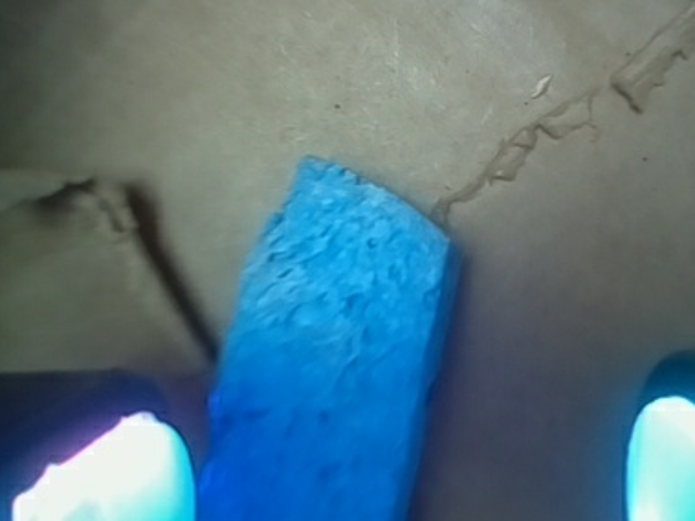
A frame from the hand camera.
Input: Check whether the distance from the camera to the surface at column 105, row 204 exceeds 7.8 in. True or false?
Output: False.
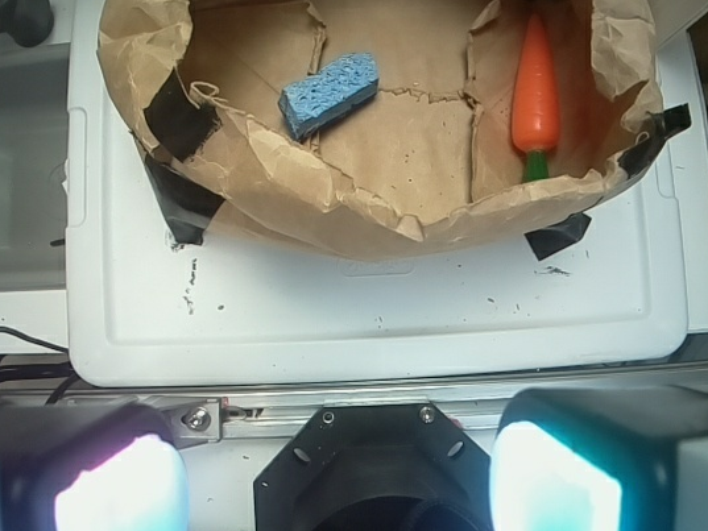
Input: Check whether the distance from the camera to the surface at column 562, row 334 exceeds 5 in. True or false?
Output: True.
